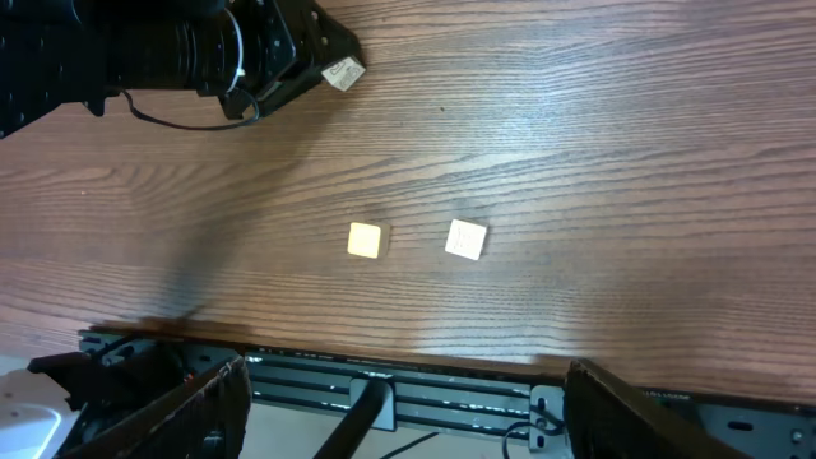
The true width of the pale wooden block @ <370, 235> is thirty-seven millimetres.
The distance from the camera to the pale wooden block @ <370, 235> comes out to three hundred eighty-five millimetres.
